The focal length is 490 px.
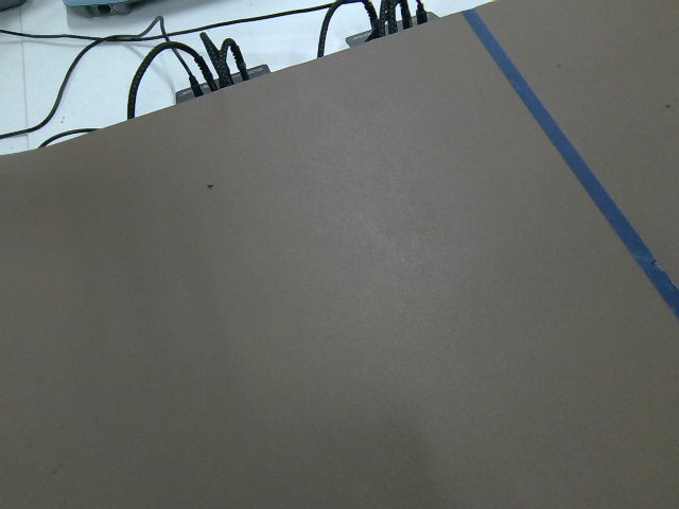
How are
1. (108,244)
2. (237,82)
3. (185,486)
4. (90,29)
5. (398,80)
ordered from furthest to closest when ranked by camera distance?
1. (90,29)
2. (237,82)
3. (398,80)
4. (108,244)
5. (185,486)

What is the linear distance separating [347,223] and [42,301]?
183mm

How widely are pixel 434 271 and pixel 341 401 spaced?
87 mm

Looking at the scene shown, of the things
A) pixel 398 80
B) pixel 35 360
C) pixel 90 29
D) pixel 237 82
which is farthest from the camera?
pixel 90 29

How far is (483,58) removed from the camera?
1.127 ft

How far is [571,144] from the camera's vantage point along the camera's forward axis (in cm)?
30.4

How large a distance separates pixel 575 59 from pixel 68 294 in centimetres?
35.9

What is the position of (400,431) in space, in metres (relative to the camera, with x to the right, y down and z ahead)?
(0.029, 0.086, 0.236)

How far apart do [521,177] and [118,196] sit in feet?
0.83

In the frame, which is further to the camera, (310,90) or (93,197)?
(310,90)

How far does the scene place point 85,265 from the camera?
293mm

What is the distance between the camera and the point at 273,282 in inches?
10.95

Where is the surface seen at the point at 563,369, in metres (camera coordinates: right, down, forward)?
(0.111, 0.058, 0.243)

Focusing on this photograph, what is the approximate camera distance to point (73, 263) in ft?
0.97

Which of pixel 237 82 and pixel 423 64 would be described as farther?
pixel 237 82

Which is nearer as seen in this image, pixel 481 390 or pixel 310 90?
pixel 481 390

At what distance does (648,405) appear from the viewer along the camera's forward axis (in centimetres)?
23.2

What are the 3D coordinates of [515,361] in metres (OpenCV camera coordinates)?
(0.088, 0.055, 0.247)

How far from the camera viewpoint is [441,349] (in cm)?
25.3

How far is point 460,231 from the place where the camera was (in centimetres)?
28.3

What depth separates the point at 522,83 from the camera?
33.0 centimetres

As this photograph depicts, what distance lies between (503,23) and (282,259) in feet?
0.79

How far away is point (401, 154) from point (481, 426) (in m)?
0.17
